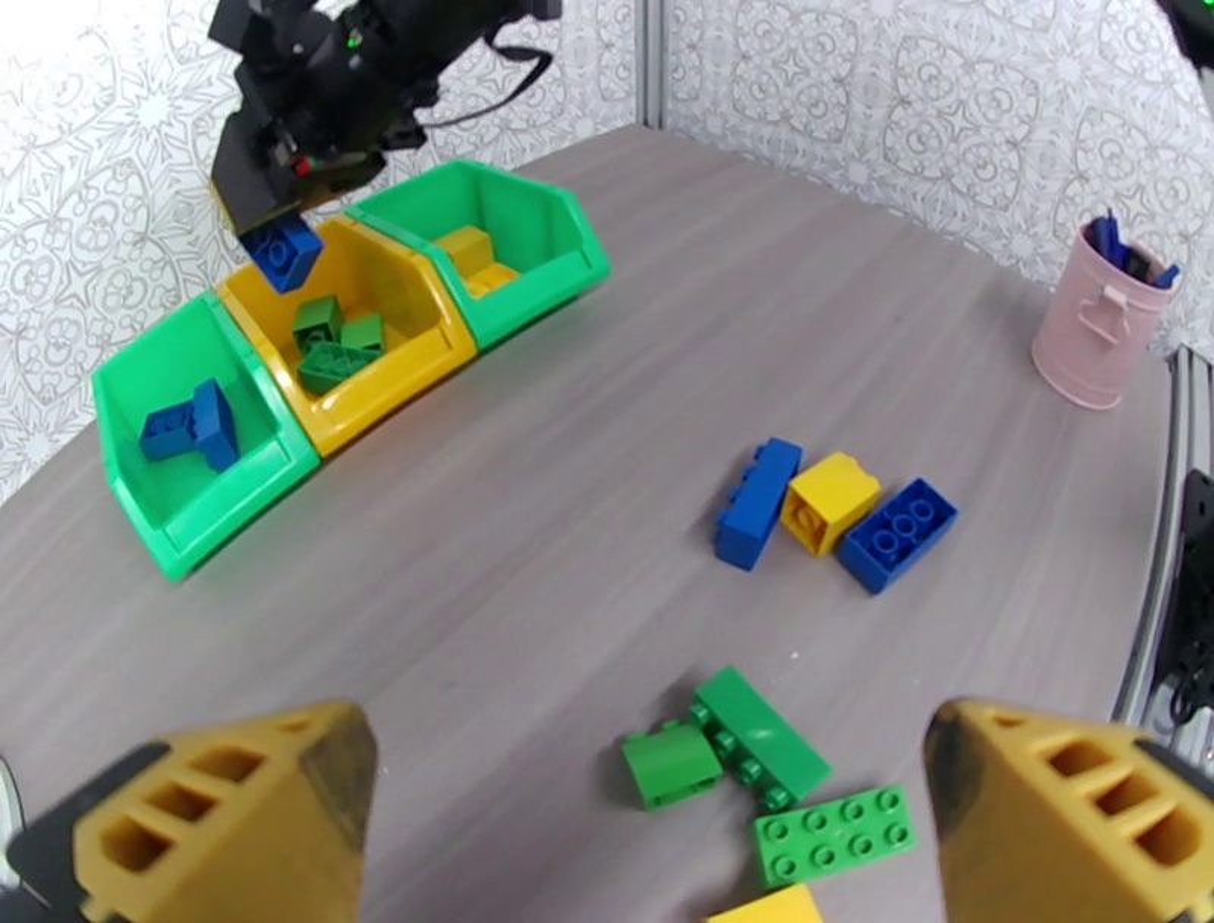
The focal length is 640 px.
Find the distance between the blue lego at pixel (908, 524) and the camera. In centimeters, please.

About 31 cm

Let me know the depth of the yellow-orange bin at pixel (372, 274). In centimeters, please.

About 43 cm

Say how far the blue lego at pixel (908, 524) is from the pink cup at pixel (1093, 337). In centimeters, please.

About 23 cm

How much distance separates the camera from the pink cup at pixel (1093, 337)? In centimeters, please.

About 36 cm

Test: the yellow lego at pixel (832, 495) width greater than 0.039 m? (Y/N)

Y

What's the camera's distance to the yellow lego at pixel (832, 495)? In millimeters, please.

About 306 mm

